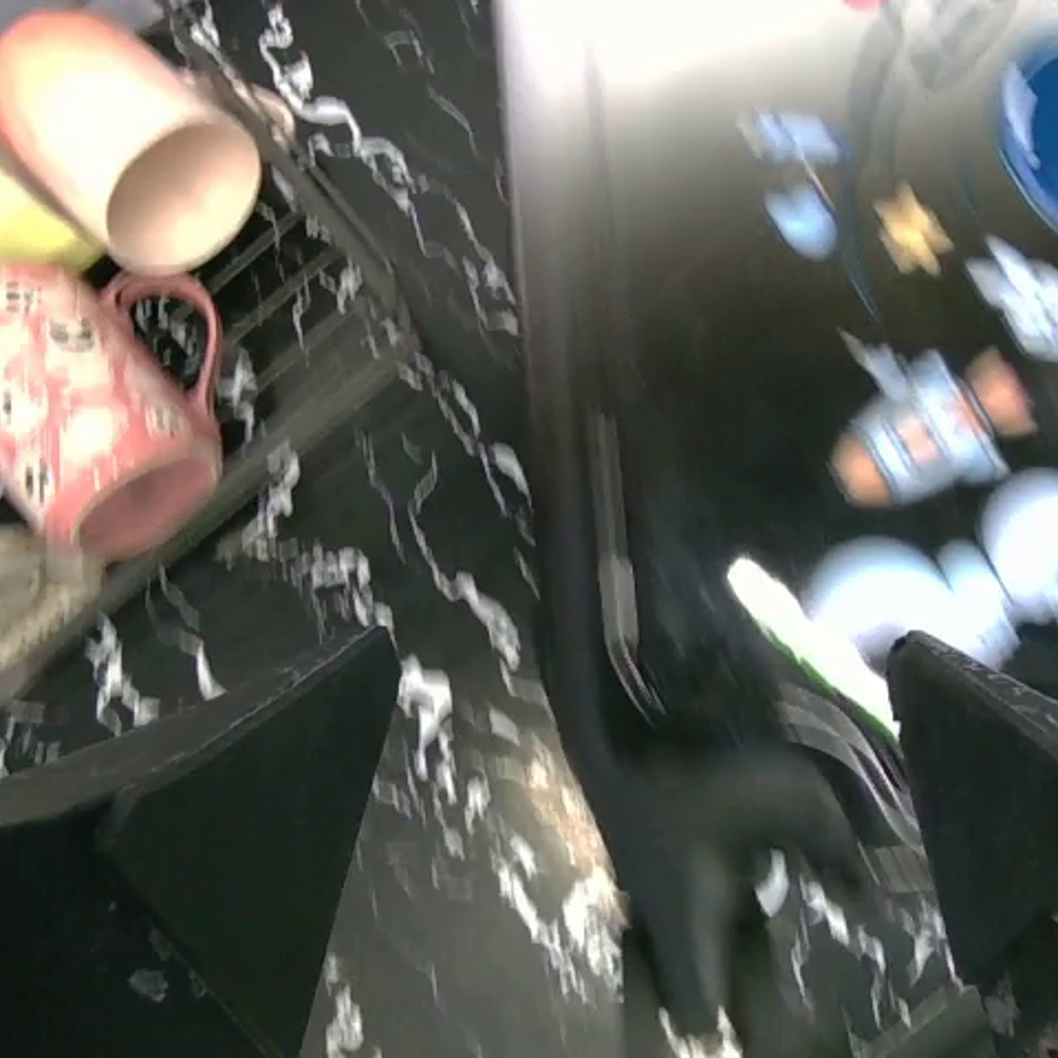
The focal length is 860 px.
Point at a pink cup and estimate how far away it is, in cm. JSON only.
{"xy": [106, 137], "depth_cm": 37.6}
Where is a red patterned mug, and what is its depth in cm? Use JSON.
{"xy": [76, 430], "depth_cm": 37.1}
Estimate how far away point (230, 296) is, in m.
0.476
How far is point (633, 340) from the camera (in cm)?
24.4
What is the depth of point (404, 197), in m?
0.485
